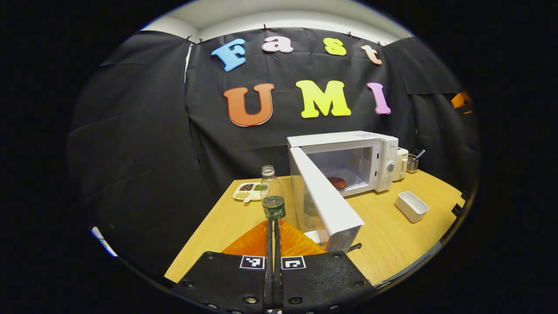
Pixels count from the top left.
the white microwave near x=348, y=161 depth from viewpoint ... 24.0 in.
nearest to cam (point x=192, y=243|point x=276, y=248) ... Point x=276, y=248.
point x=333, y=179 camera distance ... 20.5 in.
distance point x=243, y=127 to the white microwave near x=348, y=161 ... 24.3 in.
